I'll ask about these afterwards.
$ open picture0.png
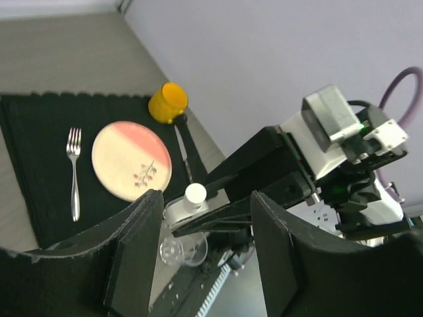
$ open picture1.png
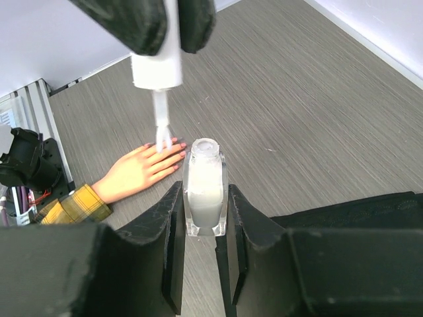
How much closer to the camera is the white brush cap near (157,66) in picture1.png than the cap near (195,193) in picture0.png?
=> 0.120 meters
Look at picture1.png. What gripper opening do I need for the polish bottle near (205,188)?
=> 0.020 meters
